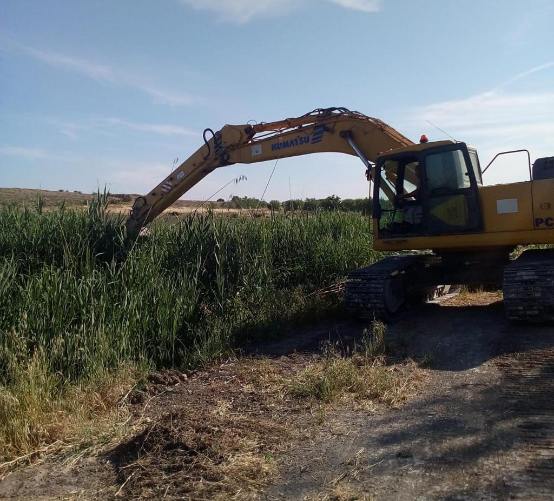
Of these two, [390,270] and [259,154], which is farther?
[259,154]

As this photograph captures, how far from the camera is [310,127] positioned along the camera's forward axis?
1011cm

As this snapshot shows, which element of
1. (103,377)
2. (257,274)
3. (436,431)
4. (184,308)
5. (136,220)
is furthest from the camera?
(136,220)

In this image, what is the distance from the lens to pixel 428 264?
9734mm

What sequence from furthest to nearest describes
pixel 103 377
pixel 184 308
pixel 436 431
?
pixel 184 308, pixel 103 377, pixel 436 431

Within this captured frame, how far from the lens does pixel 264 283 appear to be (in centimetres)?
937

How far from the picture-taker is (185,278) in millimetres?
8008

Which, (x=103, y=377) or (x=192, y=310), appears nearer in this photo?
(x=103, y=377)

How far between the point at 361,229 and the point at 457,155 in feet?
15.5

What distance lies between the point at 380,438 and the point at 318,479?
0.83 meters

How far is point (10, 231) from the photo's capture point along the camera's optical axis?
7957 millimetres

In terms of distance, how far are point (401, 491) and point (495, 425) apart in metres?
1.34

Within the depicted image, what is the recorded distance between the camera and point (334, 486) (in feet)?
12.1

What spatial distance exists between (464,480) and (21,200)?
9.17 metres

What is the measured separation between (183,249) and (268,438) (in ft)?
15.7

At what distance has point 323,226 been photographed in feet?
40.1

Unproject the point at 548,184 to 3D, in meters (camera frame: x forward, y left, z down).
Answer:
(8.00, -3.82, -0.93)

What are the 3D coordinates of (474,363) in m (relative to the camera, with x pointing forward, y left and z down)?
(6.42, -2.23, 1.28)

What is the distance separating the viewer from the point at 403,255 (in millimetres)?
10320

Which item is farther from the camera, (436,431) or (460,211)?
(460,211)

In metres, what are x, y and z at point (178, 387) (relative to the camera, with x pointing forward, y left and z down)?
(6.10, 1.05, 1.47)

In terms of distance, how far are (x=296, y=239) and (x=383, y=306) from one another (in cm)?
307

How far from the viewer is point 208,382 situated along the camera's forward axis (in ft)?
20.6
